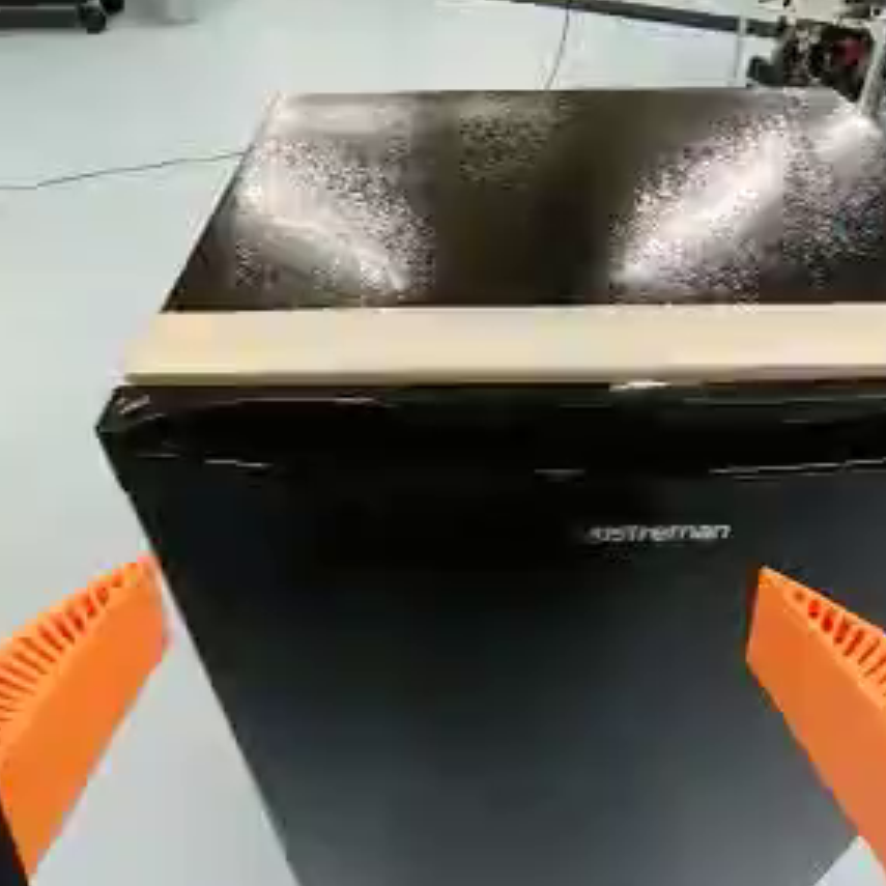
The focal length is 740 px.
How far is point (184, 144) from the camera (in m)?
2.684
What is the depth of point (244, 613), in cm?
38.9
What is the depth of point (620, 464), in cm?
32.8
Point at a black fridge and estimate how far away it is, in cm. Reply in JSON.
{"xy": [467, 592], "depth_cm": 37.6}
